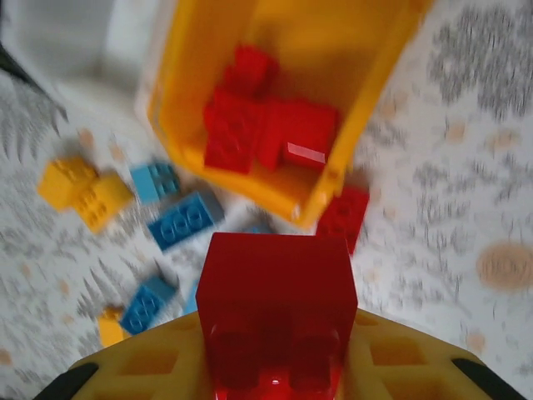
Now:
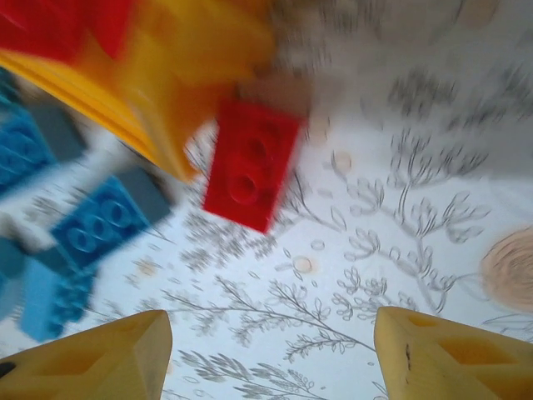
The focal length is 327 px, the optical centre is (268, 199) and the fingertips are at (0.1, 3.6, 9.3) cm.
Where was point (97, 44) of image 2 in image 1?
[257, 163]
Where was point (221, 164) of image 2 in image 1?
[325, 219]
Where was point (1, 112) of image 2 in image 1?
[170, 195]
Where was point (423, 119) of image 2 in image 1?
[433, 188]
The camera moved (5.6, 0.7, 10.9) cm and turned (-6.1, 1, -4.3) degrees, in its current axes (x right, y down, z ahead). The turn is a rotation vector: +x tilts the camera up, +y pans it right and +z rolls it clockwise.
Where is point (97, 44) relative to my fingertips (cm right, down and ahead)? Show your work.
Same point in image 1: (257, 163)
Lens distortion: small
Corrected for the turn = (257, 163) rotated by (6.1, -1, 4.3) degrees = (255, 126)
Shift in x = 255 − 97 = 158 px
Pixels from centre = 255 − 268 = -13 px
Depth = (focal length × move right − pixels from centre × move ahead) / shift = (327 × 5.6 − (-13) × 10.9) / 158 = (1831.2 − (-141.7)) / 158 = 1972.9 / 158 = 12.5 cm
Right of the camera ≈ -6.7 cm
Down from the camera ≈ -6.0 cm
Offset = (right, down, depth) − fingertips = (-6.7, -6.0, 12.5) − (0.1, 3.6, 9.3) = (-6.8, -9.6, 3.2) cm
Is that point where the fingertips would close? no
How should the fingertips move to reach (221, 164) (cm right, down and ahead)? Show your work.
Same point in image 1: (325, 219)
Lens distortion: small
Corrected for the turn = (325, 219) rotated by (6.1, -1, 4.3) degrees = (319, 188)
Shift in x = 319 − 221 = 98 px
Pixels from centre = 319 − 268 = 51 px
Depth = (focal length × move right − pixels from centre × move ahead) / shift = (327 × 5.6 − 51 × 10.9) / 98 = (1831.2 − 555.9) / 98 = 1275.3 / 98 = 13.0 cm
Right of the camera = (x − centre x) × depth / focal length = (221 − 268) × 13.0 / 327 = -1.9 cm
Down from the camera = (y − centre y) × depth / focal length = (164 − 199) × 13.0 / 327 = -1.4 cm
Offset = (right, down, depth) − fingertips = (-1.9, -1.4, 13.0) − (0.1, 3.6, 9.3) = (-2.0, -5.0, 3.7) cm
Is that point where the fingertips would close? no
